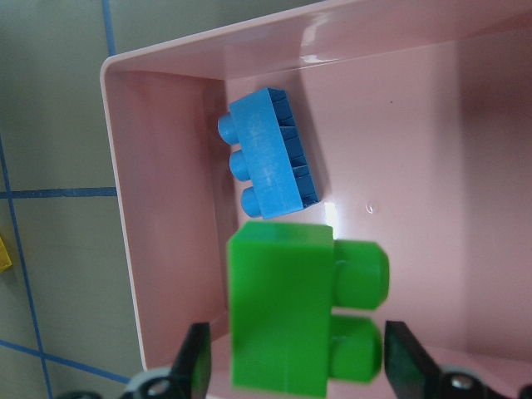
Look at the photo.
[request] If this were one lens of a stereo pair, which would show the larger disparity between left and right images: the green block at x=287, y=266 or the blue block at x=259, y=122?
[reply] the green block
[request] Which of the blue block at x=259, y=122 or the green block at x=287, y=266 could the wrist camera touch with a shorter straight move?
[reply] the green block
[request] Turn the image upside down: which of the blue block at x=259, y=122 or the green block at x=287, y=266 would now appear lower?
[reply] the blue block
